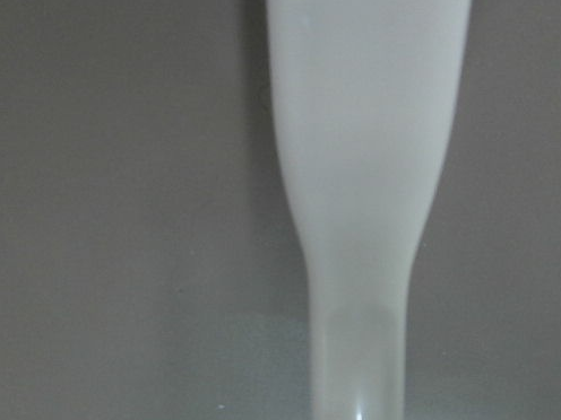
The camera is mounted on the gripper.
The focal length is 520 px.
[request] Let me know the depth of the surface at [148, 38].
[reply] 204 millimeters
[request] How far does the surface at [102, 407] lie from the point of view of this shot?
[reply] 300 millimeters
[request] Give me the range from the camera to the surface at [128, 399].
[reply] 297 millimeters
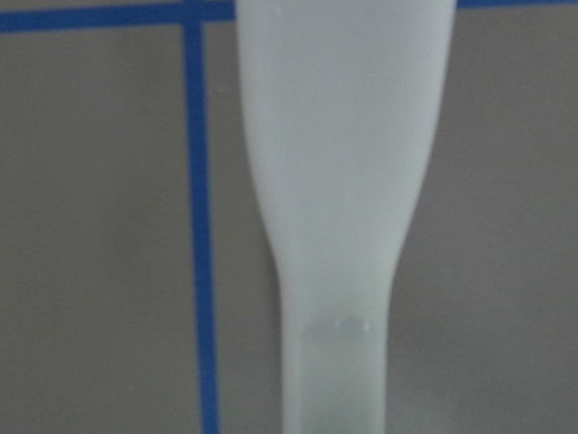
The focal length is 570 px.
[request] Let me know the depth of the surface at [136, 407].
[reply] 316 millimeters
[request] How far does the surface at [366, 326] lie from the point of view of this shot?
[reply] 193 millimeters
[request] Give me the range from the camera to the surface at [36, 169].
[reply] 286 millimeters
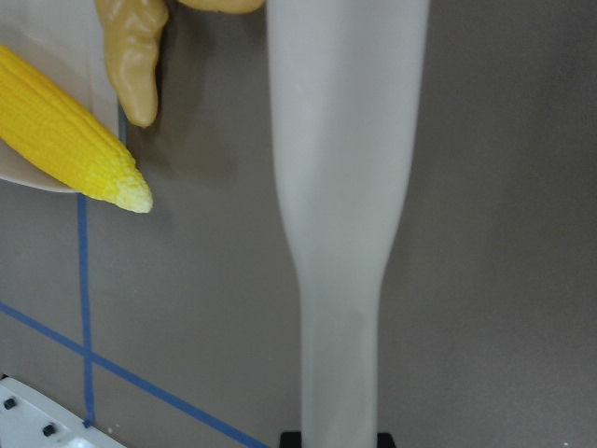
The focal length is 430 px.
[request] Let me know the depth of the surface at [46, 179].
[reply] 285 millimeters
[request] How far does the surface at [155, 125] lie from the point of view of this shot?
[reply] 274 millimeters
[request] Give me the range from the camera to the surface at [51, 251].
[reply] 363 millimeters
